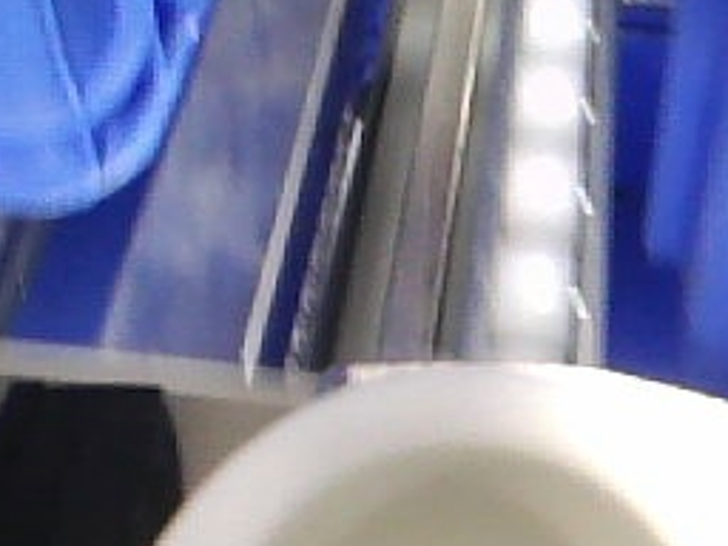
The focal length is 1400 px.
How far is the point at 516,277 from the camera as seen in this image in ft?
1.198

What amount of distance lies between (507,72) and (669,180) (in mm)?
80

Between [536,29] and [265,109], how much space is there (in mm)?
93

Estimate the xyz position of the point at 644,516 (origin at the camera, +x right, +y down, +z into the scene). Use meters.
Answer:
(0.020, 0.017, 0.100)

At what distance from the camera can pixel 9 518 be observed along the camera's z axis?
0.316 feet

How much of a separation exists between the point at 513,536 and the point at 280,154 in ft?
0.970

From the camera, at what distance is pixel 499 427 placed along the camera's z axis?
0.103m

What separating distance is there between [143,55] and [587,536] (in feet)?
0.933

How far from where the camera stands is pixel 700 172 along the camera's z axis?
0.325 meters

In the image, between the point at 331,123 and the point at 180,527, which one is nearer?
the point at 180,527

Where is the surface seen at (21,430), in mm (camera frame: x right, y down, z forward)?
(-24, 11, 105)

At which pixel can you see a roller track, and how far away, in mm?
[550,35], 433 mm

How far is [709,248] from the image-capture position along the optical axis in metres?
0.330

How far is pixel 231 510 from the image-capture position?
0.101 m

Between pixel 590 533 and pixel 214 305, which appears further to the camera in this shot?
pixel 214 305

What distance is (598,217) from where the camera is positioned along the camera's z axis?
39.3cm

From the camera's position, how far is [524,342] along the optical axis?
353 mm
